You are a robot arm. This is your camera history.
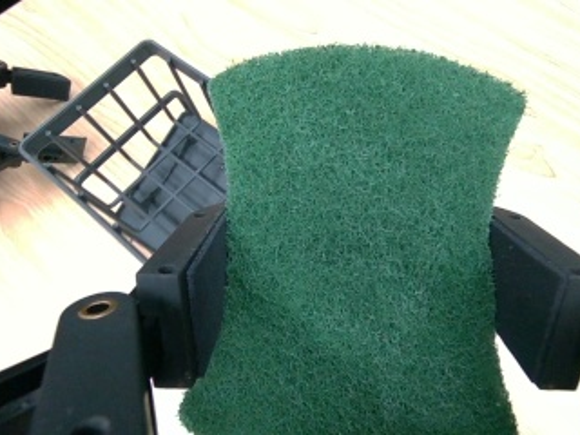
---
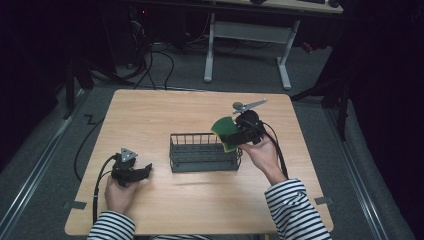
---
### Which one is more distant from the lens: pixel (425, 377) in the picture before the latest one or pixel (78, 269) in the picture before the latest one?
Ranking pixel (425, 377) in the picture before the latest one and pixel (78, 269) in the picture before the latest one by depth, the farther comes out as pixel (78, 269) in the picture before the latest one.

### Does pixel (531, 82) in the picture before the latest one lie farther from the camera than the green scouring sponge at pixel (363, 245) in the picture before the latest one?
yes

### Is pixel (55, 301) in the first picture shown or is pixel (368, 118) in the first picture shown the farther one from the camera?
Seen from the camera, of pixel (55, 301) in the first picture shown and pixel (368, 118) in the first picture shown the further one is pixel (55, 301) in the first picture shown.

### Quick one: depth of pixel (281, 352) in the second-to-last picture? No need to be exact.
Relative to the camera, pixel (281, 352) in the second-to-last picture sits at a depth of 8 cm.

